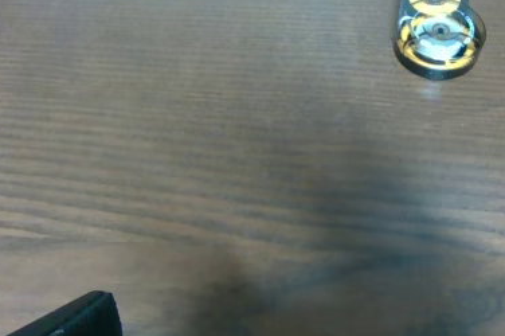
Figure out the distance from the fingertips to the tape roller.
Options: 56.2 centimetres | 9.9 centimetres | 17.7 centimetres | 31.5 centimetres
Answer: 17.7 centimetres
